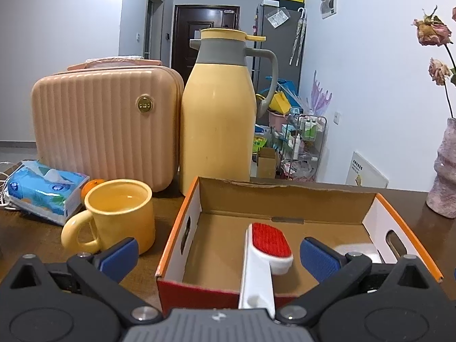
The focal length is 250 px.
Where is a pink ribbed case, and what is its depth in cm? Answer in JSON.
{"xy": [102, 123], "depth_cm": 40.5}
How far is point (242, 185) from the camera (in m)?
0.407
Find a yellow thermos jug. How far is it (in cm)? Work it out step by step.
Pixel: (217, 120)
Edges: (181, 107), (256, 120)
Apparent span = √((256 − 181)² + (120 − 107)²) = 76 px
Real span ≈ 13.4 cm
Depth = focal length × real span ÷ apparent span = 250 × 13.4 ÷ 76 = 44.1 cm
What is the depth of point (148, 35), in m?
3.284
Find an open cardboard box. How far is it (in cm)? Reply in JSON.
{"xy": [289, 193], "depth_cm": 40.8}
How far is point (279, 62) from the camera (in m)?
2.669
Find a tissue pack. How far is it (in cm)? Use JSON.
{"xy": [44, 188], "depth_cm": 34.1}
